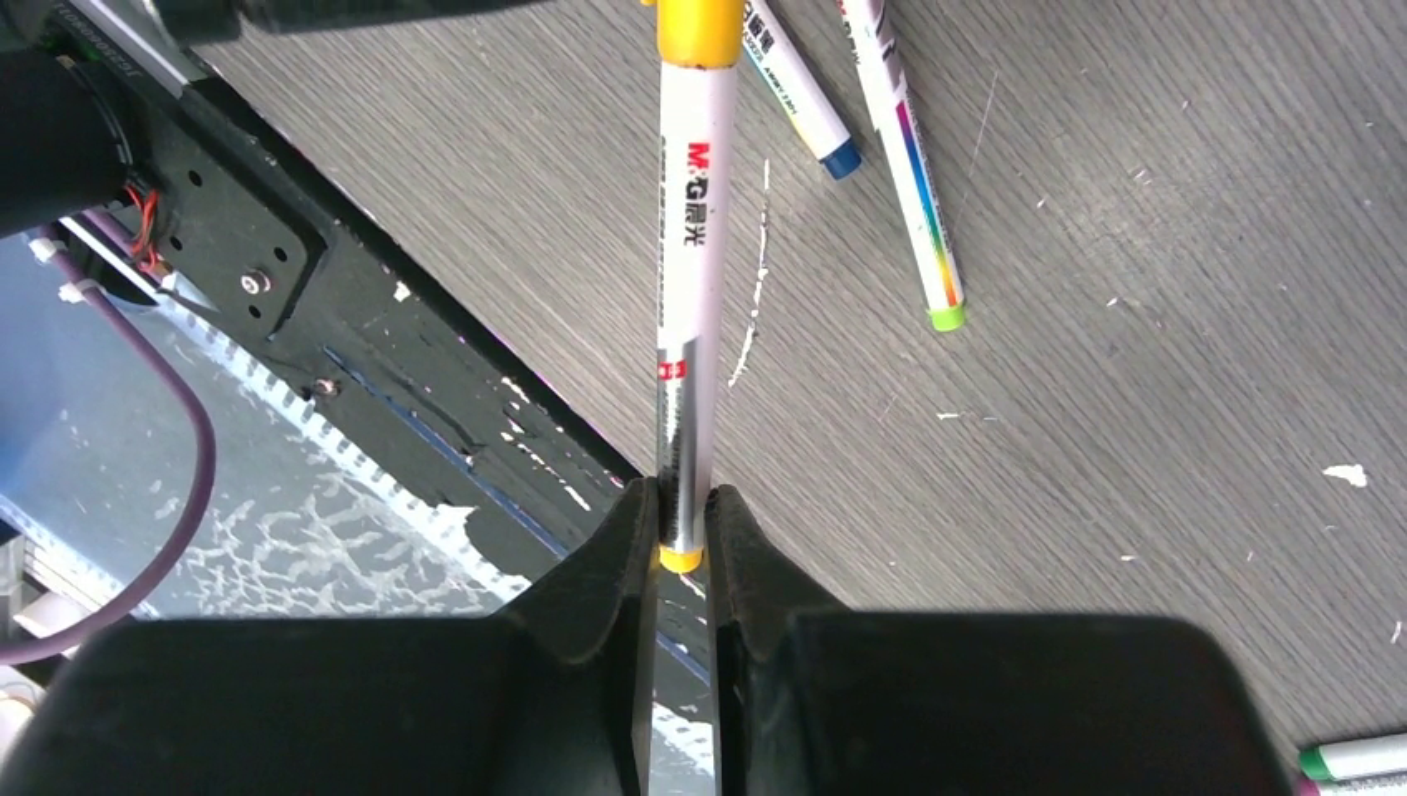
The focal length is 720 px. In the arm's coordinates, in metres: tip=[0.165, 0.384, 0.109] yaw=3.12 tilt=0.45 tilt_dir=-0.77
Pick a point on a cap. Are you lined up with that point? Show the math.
Cap: at (842, 161)
Where the gripper would land: (787, 306)
Error right in the image ≈ 0.013 m
Error up in the image ≈ 0.049 m
Image right, in the arm's axes = (cos(yaw), sin(yaw)) = (cos(3.12), sin(3.12)) = (-1.000, 0.022)
Image up, in the arm's axes = (-sin(yaw), cos(yaw)) = (-0.022, -1.000)
Move = error right * image right + error up * image up = 0.013 * (-1.000, 0.022) + 0.049 * (-0.022, -1.000) = (-0.014, -0.049) m
Target = tip + move = (0.165, 0.384) + (-0.014, -0.049) = (0.151, 0.335) m
Distance to move = sqrt((-0.014)^2 + (-0.049)^2) = 0.051 m
Lined up (within 0.02 m)? 0.051 >= 0.02, so no
